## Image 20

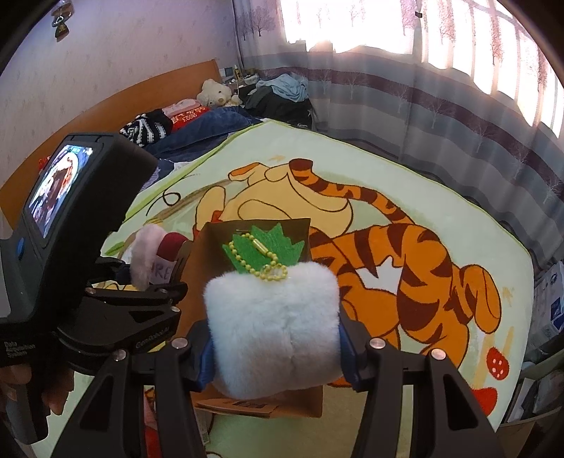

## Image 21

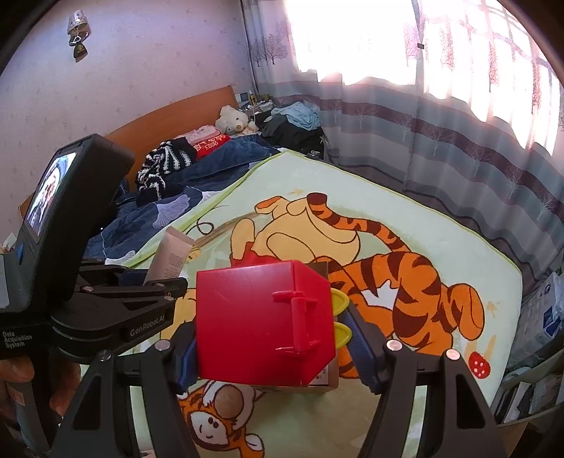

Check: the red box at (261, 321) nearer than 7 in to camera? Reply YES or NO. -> YES
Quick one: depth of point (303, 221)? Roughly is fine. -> 29 in
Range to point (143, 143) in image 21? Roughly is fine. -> 46 in
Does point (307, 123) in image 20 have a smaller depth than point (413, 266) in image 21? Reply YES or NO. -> NO
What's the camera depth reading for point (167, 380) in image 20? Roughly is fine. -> 2 in
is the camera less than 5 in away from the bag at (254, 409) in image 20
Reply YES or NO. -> NO
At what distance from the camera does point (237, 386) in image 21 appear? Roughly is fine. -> 15 in
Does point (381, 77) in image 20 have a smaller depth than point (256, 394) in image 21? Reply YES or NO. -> NO
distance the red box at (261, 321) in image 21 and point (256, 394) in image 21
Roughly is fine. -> 16 in
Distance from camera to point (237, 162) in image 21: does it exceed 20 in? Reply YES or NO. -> YES
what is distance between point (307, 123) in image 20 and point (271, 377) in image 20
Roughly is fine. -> 56 in
